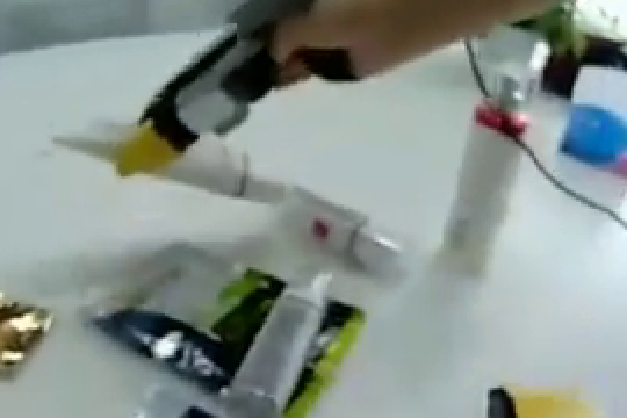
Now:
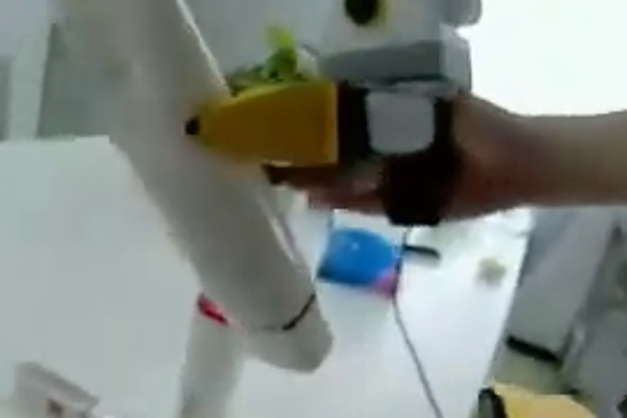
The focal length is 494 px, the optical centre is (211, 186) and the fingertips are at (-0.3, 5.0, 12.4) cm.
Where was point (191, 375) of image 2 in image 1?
[463, 201]
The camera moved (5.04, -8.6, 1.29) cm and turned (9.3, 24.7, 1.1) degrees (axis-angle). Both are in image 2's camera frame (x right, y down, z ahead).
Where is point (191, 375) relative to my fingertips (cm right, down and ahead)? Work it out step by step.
Same point in image 1: (463, 201)
Lens distortion: too large to triangulate
Depth by eye ≈ 37.4 cm
Right of the camera ≈ -1.6 cm
Down from the camera ≈ 15.0 cm
From the fingertips = (right, down, depth) − fingertips = (-1.6, 15.0, 37.4) − (-0.3, 5.0, 12.4) = (-1.3, 10.0, 25.0) cm
If I closed now, would that point be between the fingertips? no
